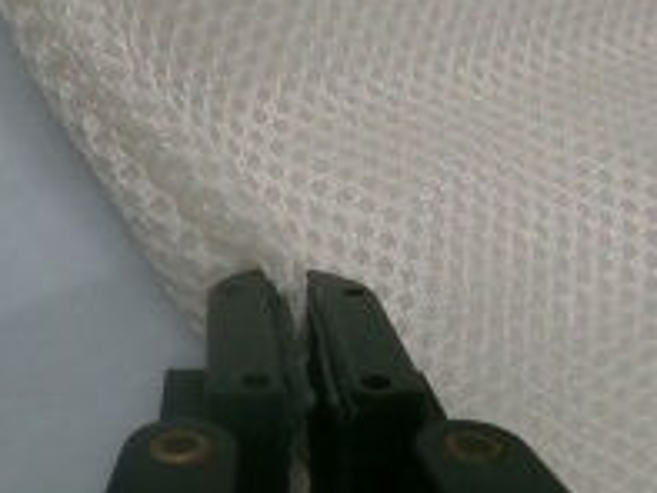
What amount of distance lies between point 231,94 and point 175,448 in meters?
0.074

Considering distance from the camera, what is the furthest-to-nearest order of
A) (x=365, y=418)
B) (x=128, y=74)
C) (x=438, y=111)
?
(x=438, y=111) > (x=128, y=74) > (x=365, y=418)

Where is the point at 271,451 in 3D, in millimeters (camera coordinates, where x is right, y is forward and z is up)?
(-6, 76, -22)

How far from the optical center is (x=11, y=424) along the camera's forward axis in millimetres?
111

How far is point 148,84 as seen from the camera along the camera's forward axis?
109 mm

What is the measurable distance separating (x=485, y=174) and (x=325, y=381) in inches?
2.87

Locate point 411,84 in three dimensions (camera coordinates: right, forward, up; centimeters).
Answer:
(1.6, 14.9, 3.2)

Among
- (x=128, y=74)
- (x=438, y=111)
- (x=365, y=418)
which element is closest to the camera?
(x=365, y=418)

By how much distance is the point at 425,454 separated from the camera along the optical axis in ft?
0.231

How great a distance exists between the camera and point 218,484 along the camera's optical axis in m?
0.064

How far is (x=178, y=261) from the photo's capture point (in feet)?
0.342

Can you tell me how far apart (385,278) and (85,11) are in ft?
0.205

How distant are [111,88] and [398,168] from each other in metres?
0.055

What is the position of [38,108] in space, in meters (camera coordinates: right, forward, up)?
(-0.052, 0.125, 0.025)

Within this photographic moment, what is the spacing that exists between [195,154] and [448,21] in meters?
0.072

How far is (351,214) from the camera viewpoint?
0.407 ft

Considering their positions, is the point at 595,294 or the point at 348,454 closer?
the point at 348,454

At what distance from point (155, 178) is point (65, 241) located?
1.14 inches

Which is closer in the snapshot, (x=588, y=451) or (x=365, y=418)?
(x=365, y=418)

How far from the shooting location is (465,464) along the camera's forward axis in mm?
69

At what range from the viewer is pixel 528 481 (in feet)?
0.221

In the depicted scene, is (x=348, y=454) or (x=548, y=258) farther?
(x=548, y=258)

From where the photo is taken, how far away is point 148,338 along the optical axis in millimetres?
117
